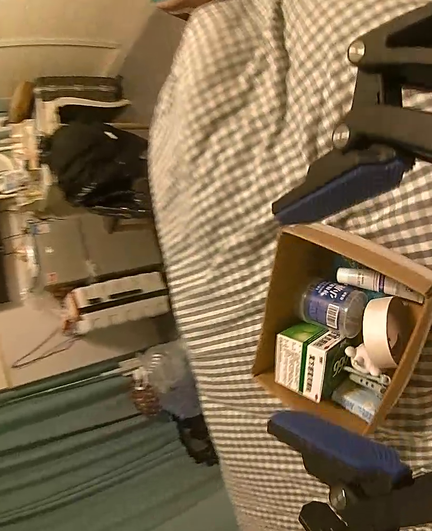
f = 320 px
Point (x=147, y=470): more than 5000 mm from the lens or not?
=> No
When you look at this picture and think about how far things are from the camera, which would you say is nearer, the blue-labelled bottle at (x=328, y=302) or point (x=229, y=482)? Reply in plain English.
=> Of the blue-labelled bottle at (x=328, y=302) and point (x=229, y=482), the shallower in depth is the blue-labelled bottle at (x=328, y=302).
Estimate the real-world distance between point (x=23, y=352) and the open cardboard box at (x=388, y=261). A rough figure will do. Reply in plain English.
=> The real-world distance between point (x=23, y=352) and the open cardboard box at (x=388, y=261) is approximately 2180 mm.
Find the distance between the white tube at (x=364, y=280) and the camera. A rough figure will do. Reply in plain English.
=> Along the camera's viewing axis, the white tube at (x=364, y=280) is 368 mm out.
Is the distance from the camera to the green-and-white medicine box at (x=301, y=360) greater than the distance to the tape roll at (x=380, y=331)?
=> Yes
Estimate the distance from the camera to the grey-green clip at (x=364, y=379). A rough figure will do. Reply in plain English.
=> Seen from the camera, the grey-green clip at (x=364, y=379) lies at a depth of 348 mm.
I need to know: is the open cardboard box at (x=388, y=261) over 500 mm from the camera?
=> No
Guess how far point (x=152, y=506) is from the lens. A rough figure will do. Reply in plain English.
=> In camera coordinates, point (x=152, y=506) has a depth of 1537 mm.
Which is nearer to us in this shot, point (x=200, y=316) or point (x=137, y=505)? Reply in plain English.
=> Between point (x=200, y=316) and point (x=137, y=505), the lens is nearest to point (x=200, y=316).
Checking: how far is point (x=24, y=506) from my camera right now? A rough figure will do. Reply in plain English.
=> From the look of it, point (x=24, y=506) is 1469 mm from the camera.
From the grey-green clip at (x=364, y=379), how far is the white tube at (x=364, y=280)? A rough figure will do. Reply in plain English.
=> In the real scene, the grey-green clip at (x=364, y=379) and the white tube at (x=364, y=280) are separated by 119 mm, point to point.
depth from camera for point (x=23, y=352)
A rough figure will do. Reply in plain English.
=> Relative to the camera, point (x=23, y=352) sits at a depth of 1821 mm.
